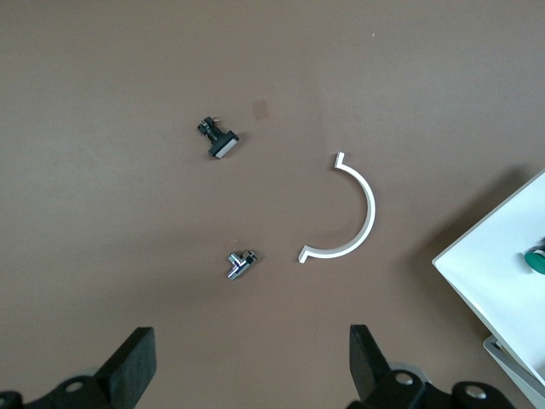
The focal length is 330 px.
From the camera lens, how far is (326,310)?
582 millimetres

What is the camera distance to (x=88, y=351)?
1.979 feet

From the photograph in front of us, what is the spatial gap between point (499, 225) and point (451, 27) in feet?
1.039

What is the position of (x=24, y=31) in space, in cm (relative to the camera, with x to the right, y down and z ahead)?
(-40.6, -28.7, 53.2)

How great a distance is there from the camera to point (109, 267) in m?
0.582

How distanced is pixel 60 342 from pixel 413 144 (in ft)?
2.359

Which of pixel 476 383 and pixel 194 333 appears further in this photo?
pixel 194 333

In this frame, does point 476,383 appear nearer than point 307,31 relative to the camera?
Yes

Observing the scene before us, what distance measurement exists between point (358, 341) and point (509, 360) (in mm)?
589

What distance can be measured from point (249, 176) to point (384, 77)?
0.271 metres

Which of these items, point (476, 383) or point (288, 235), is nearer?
point (476, 383)

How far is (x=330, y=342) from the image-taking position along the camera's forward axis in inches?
23.22

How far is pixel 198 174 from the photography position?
0.556 metres

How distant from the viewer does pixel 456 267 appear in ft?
1.637

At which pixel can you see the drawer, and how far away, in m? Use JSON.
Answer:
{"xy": [494, 268], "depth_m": 0.500}

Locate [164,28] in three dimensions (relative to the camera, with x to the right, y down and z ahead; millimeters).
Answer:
(-178, -289, 527)

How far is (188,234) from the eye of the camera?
0.570 meters

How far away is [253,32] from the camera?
52.4cm

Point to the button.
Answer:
(535, 261)
